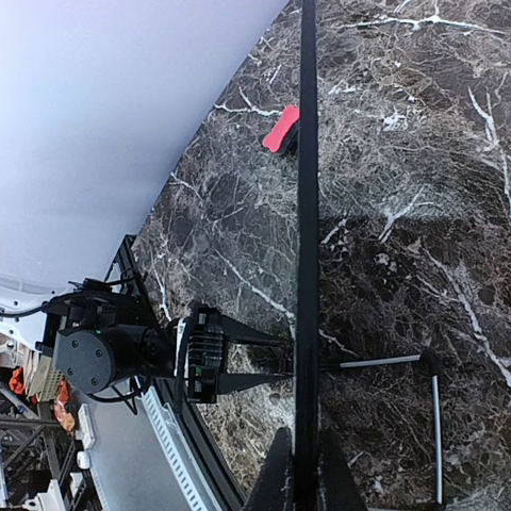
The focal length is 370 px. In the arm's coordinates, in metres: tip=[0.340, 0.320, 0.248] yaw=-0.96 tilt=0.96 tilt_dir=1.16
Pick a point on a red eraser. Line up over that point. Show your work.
Red eraser: at (274, 141)
Going straight down, the gripper lands at: (472, 388)
Gap right in the picture: about -0.208 m
Gap up in the picture: about 0.318 m
Picture right, in the arm's axes = (cos(yaw), sin(yaw)) = (cos(-0.96), sin(-0.96)) = (0.574, -0.819)
Picture up, in the arm's axes = (-sin(yaw), cos(yaw)) = (0.819, 0.574)
Move = gap right * picture right + gap up * picture up = -0.208 * (0.574, -0.819) + 0.318 * (0.819, 0.574) = (0.141, 0.353) m
Goal = tip + move = (0.340, 0.320) + (0.141, 0.353) = (0.481, 0.673) m
Distance to move = sqrt(0.141^2 + 0.353^2) = 0.380 m
Lined up before the move (within 0.02 m)? 0.380 >= 0.02, so no
